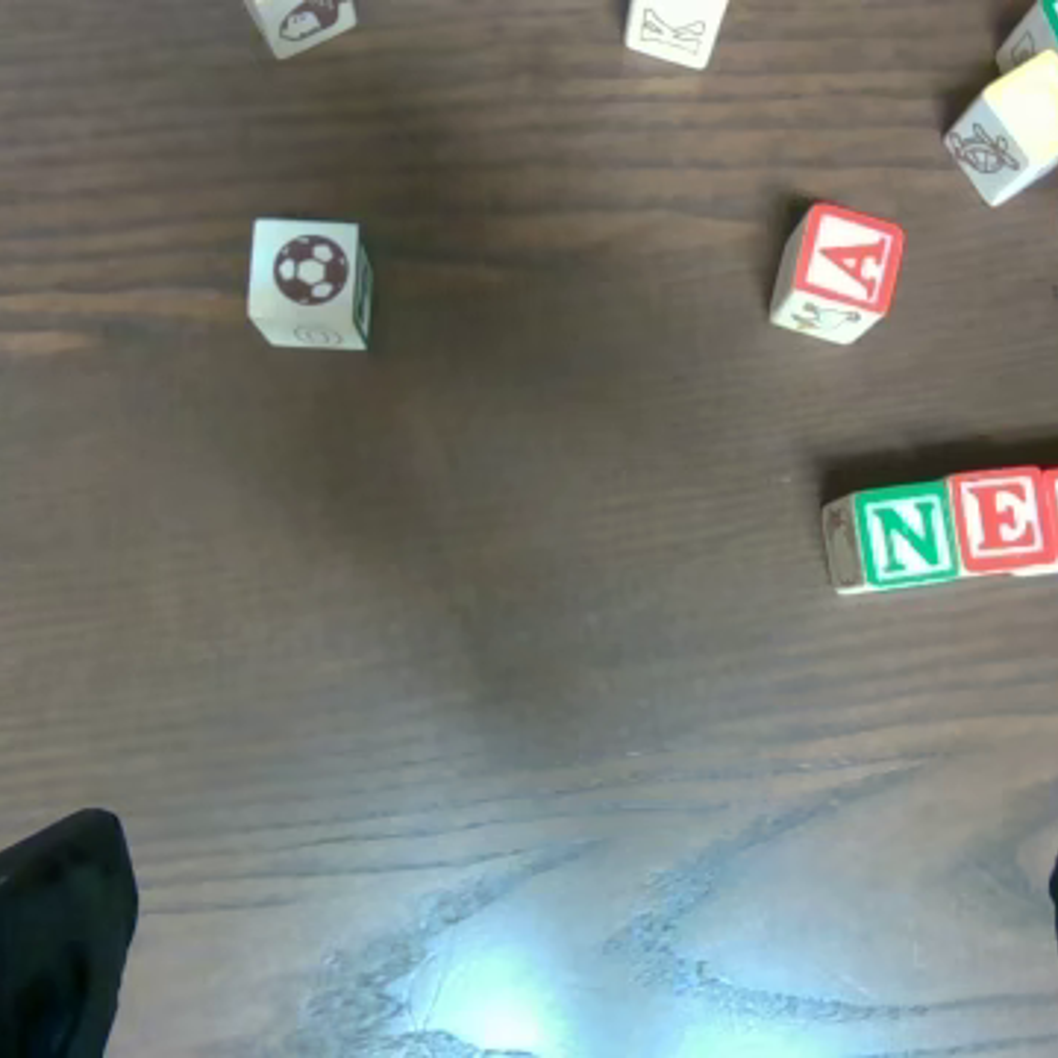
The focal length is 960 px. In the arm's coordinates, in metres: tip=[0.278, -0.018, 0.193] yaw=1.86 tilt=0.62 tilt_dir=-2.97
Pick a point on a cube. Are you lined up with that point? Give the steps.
Cube: pixel (1033, 116)
Where the gripper would land if it went straight down: (527, 739)
Offset right in the picture ≈ 0.154 m
Offset up in the picture ≈ 0.194 m
Picture right, in the arm's axes = (cos(yaw), sin(yaw)) = (cos(1.86), sin(1.86)) = (-0.285, 0.958)
Picture up, in the arm's axes = (-sin(yaw), cos(yaw)) = (-0.958, -0.285)
Move = offset right × picture right + offset up × picture up = 0.154 × (-0.285, 0.958) + 0.194 × (-0.958, -0.285) = (-0.230, 0.092) m
Target = tip + move = (0.278, -0.018) + (-0.230, 0.092) = (0.048, 0.074) m
Length of the move = √((-0.230)² + 0.092²) = 0.248 m
Lined up (within 0.02 m)? 0.248 ≥ 0.02, so no
